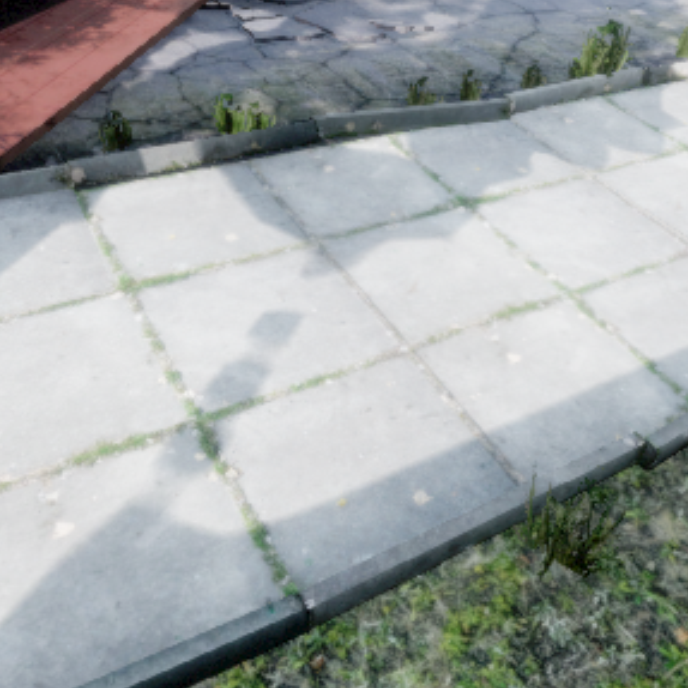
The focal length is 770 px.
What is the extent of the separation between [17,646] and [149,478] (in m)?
0.71

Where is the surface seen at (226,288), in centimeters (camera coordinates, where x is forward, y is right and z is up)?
(399, -55, 28)

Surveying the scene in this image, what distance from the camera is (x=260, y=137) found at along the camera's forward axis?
4975 mm

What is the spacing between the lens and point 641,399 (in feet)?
11.1

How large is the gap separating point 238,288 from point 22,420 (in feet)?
3.80

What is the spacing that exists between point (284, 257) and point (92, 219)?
3.54 ft

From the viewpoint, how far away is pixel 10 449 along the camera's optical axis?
321 centimetres

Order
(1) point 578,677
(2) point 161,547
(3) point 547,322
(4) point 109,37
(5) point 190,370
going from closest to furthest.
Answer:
1. (1) point 578,677
2. (2) point 161,547
3. (5) point 190,370
4. (3) point 547,322
5. (4) point 109,37

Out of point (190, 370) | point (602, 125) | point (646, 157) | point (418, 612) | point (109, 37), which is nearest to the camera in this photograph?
point (418, 612)

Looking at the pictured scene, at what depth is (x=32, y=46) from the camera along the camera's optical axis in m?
5.88

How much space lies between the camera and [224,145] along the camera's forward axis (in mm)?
4905

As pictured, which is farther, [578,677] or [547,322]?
[547,322]

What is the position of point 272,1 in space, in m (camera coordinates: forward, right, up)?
(6.98, -0.59, 3.04)

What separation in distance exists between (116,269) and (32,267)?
38 centimetres

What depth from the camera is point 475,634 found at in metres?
2.56

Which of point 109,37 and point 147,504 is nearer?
point 147,504

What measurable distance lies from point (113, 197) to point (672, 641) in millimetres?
3693

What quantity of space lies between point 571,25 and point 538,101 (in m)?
2.15

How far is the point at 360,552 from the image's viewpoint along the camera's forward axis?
2.82 meters

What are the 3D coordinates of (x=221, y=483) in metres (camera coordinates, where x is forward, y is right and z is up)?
(3.07, -0.44, -0.53)

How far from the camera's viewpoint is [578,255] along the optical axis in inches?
168

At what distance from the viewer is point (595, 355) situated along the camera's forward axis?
361 centimetres

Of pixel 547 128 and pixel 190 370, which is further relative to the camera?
pixel 547 128
